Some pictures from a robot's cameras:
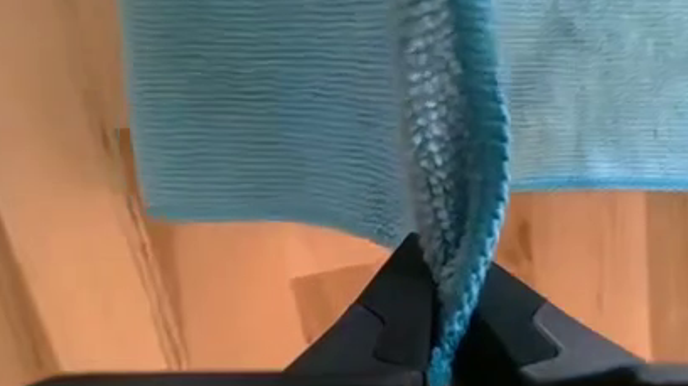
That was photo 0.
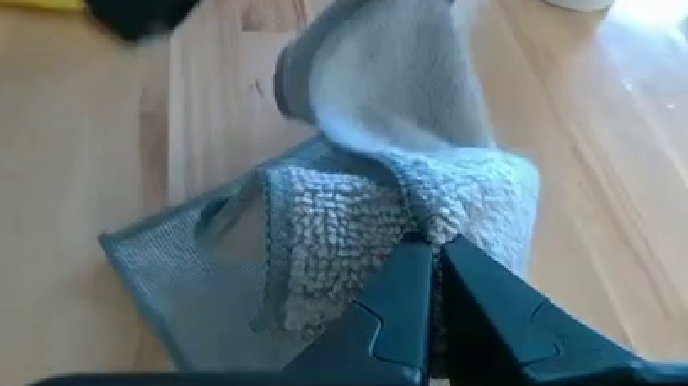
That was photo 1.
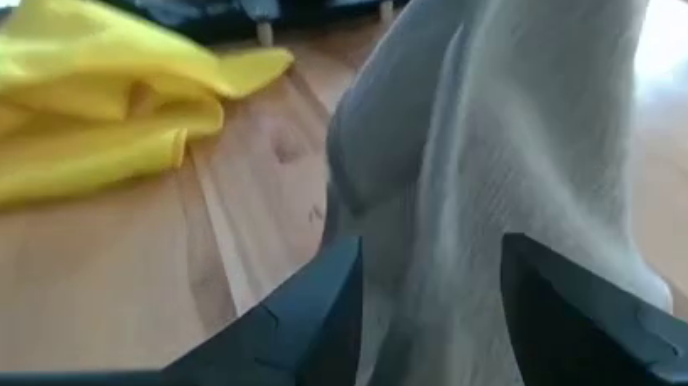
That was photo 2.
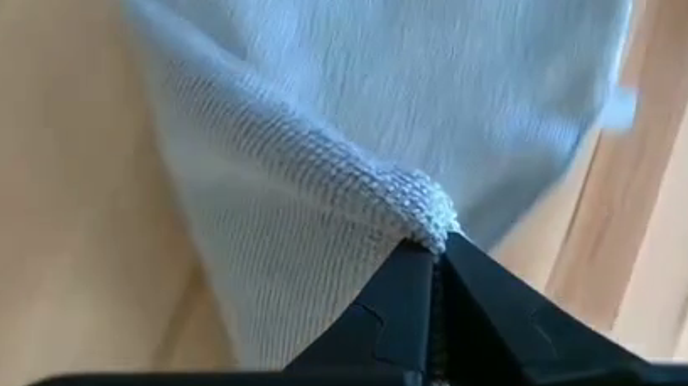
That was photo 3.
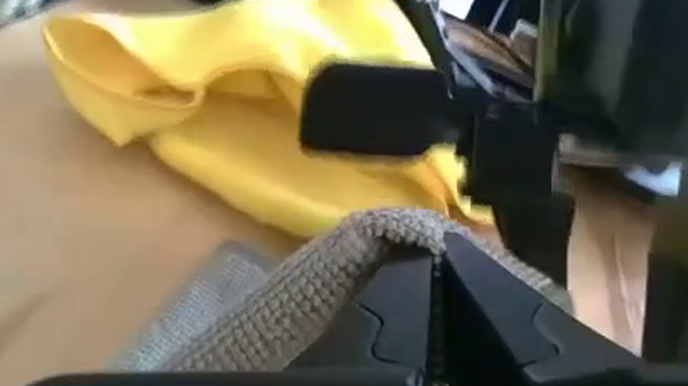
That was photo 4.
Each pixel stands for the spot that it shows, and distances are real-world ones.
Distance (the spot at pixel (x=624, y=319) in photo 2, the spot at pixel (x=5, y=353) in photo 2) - 0.241 m
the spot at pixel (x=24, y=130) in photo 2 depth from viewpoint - 0.332 m
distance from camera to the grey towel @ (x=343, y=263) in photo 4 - 0.107 m
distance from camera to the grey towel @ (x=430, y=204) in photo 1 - 0.118 m
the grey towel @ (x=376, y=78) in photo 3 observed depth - 0.202 m
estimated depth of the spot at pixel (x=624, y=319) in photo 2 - 0.068 m
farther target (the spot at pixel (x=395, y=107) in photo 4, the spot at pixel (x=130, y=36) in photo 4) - the spot at pixel (x=130, y=36) in photo 4
